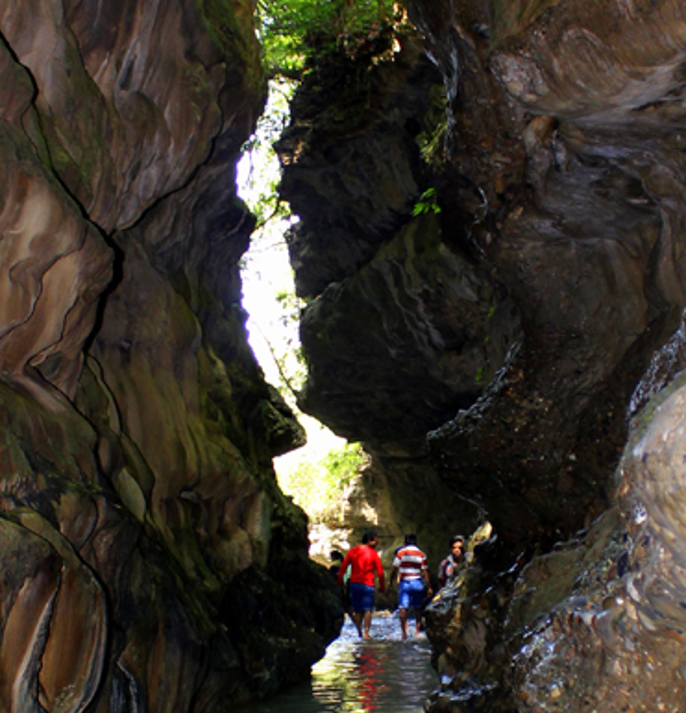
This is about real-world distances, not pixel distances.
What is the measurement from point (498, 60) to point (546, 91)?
1.45 ft

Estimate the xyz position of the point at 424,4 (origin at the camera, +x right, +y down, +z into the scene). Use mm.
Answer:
(701, -3016, 9409)

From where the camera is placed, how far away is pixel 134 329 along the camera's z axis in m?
10.3

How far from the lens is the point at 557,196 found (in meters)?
9.44

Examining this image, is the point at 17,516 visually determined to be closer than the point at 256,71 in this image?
Yes

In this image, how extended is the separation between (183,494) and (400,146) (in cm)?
867

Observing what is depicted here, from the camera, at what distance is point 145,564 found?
8.13 m

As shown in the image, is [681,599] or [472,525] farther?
[472,525]

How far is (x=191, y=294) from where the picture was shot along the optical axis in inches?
480

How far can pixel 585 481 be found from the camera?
9.50 meters

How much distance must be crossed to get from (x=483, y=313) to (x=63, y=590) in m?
12.7

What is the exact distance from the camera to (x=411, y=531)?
84.2 feet

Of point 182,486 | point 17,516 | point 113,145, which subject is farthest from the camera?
point 182,486

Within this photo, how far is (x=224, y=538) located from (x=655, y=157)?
6.56 metres

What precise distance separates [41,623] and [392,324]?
44.1 ft

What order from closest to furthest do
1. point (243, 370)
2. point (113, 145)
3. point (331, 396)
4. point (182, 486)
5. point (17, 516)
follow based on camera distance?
point (17, 516) < point (113, 145) < point (182, 486) < point (243, 370) < point (331, 396)

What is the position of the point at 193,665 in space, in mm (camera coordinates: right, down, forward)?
(-1325, 2734, 8951)

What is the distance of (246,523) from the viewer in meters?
12.5

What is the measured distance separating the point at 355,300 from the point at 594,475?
10.1m

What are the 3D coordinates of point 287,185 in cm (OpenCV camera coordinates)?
(-101, -306, 1936)

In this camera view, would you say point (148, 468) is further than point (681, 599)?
Yes

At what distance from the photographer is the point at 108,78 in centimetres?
885

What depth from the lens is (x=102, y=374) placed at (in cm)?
960
